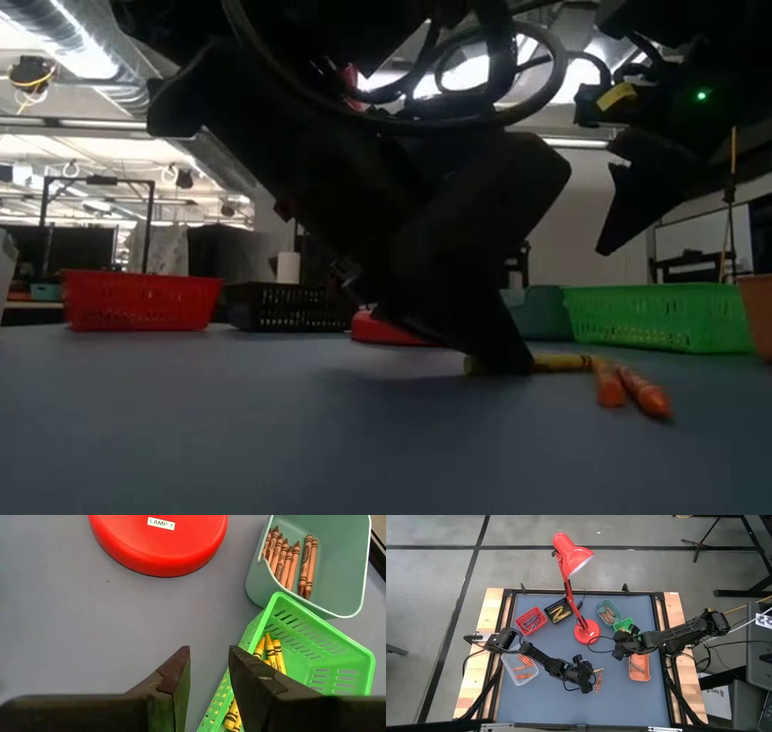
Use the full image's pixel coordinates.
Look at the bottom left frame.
What side-to-side motion aligns the claw with the green basket at pixel x=314, y=644, in cm? Count left as positive.
=> -10.9
